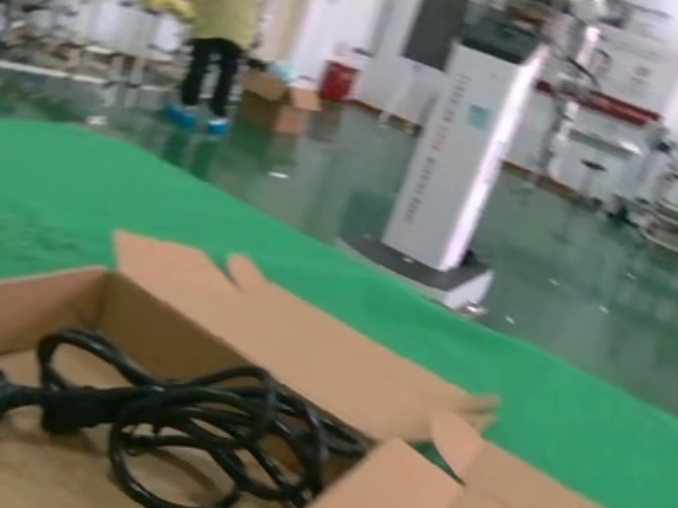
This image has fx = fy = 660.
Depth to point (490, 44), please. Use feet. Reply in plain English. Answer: Close to 7.8 feet.
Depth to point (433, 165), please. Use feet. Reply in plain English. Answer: Close to 8.2 feet.
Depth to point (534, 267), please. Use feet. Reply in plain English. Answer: Close to 13.4 feet.
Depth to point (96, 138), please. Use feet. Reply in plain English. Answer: Close to 3.1 feet.
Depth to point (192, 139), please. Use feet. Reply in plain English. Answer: Close to 14.6 feet.
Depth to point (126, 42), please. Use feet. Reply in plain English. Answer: Close to 15.7 feet.
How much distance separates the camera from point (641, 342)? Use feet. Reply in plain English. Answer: That's 11.2 feet.
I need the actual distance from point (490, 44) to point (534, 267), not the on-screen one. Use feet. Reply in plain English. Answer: Approximately 6.7 feet.
